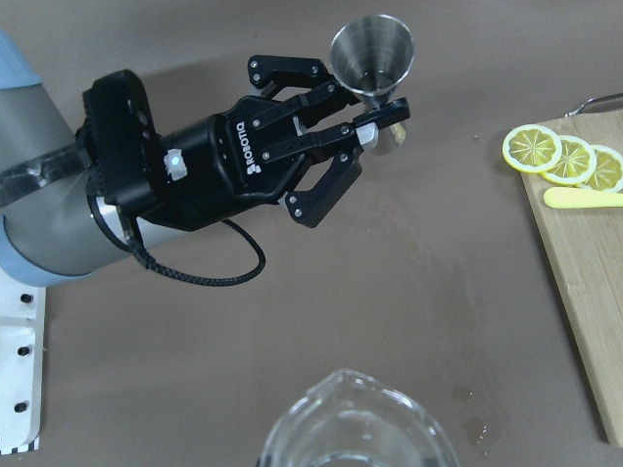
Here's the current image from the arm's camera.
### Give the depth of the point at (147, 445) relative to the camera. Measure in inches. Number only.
18.7

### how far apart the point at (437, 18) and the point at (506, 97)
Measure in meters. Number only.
0.143

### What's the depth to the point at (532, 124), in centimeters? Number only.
49.4

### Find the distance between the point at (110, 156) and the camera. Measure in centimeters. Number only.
27.1

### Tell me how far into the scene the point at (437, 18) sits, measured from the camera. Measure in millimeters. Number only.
581

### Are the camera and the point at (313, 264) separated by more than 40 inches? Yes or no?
no

